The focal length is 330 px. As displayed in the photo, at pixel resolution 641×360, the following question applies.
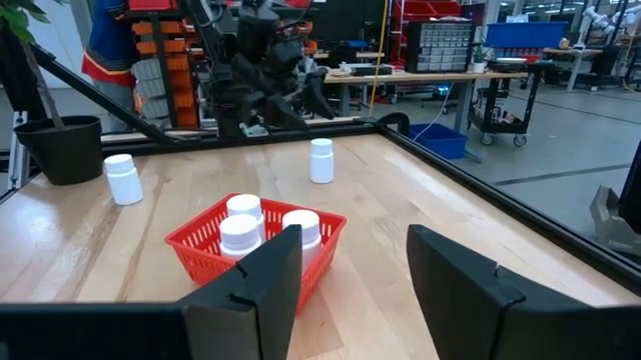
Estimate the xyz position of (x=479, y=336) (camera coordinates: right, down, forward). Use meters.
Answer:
(0.032, 0.032, 0.065)

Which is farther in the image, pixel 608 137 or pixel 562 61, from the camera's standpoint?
pixel 562 61

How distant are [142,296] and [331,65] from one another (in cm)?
274.5

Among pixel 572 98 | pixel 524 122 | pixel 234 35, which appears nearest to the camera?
pixel 234 35

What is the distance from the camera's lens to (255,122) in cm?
54.3

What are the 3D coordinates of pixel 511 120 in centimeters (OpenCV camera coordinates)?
(192.1, -62.0, 323.9)

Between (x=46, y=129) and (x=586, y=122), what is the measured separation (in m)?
5.08

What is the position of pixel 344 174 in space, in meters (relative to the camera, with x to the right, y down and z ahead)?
(0.041, -0.013, 0.584)

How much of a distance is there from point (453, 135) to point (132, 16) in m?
2.66

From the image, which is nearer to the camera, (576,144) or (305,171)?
(305,171)

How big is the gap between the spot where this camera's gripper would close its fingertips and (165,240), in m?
0.26

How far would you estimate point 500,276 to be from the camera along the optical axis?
68mm

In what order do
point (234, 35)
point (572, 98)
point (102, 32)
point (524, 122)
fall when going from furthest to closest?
point (572, 98) → point (524, 122) → point (102, 32) → point (234, 35)

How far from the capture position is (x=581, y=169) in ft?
8.68

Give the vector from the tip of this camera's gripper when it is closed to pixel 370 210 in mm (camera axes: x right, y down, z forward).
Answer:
(60, 23, 358)

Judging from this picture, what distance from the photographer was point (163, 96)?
247.7 centimetres

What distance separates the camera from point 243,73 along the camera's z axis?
0.55 m

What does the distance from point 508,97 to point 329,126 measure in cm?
347.1

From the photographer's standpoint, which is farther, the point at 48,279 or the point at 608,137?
the point at 608,137

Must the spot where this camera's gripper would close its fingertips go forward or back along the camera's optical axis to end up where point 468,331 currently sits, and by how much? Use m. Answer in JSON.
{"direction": "back", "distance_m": 0.040}

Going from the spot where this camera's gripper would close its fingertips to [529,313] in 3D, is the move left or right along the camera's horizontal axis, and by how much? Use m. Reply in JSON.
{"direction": "right", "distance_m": 0.024}

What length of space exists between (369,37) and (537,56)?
169.7 cm

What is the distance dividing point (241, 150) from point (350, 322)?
0.50 meters

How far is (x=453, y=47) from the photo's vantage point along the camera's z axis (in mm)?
2509

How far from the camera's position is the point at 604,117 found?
410.2 cm

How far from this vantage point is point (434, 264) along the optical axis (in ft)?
0.28

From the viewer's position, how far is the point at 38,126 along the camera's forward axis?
1.809ft
